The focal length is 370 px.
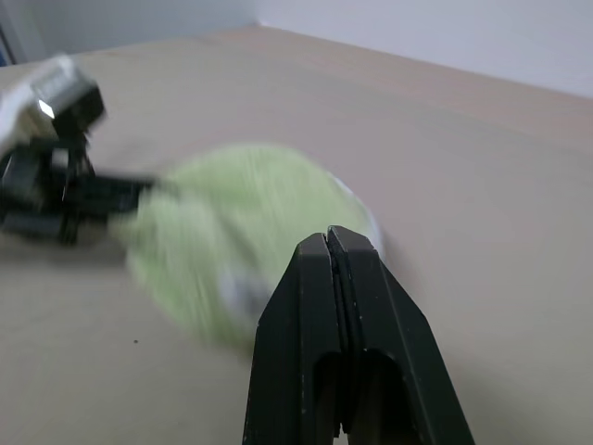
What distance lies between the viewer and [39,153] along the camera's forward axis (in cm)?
18.7

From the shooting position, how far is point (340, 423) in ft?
0.213

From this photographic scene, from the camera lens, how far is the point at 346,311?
0.214ft

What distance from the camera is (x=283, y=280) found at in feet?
0.243

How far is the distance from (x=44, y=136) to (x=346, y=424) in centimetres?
21.7

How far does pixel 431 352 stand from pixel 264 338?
0.092 ft

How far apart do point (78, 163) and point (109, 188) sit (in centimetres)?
2.2

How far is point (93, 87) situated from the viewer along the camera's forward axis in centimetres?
21.3

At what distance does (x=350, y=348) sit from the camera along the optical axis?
0.060m

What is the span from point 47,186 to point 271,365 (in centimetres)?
18.7

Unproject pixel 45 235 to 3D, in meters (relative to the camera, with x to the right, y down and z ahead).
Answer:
(-0.135, 0.007, 0.199)

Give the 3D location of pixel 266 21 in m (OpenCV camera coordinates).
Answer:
(-0.057, -0.445, 0.806)

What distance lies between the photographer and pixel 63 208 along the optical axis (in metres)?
0.199

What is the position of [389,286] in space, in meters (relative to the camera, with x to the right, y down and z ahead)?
(0.018, 0.012, 0.069)

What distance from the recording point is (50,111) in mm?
195

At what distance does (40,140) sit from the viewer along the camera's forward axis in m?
0.190
